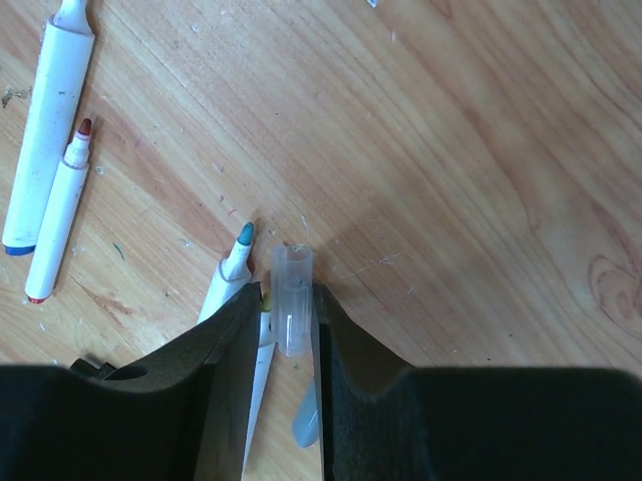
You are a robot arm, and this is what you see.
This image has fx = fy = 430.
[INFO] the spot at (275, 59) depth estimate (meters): 0.119
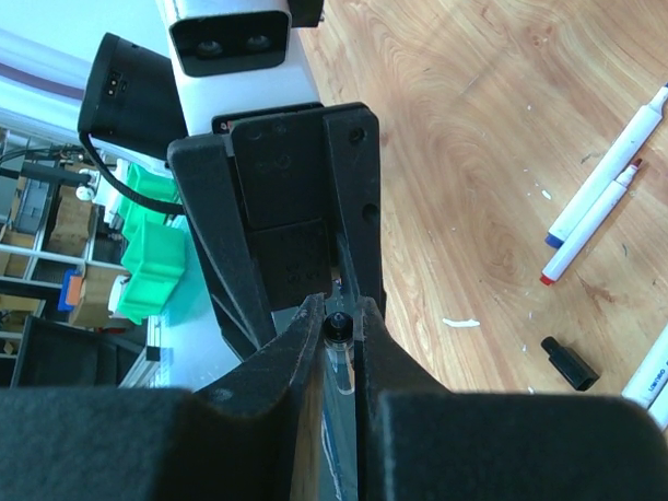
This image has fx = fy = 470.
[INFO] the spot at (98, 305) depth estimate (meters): 4.089
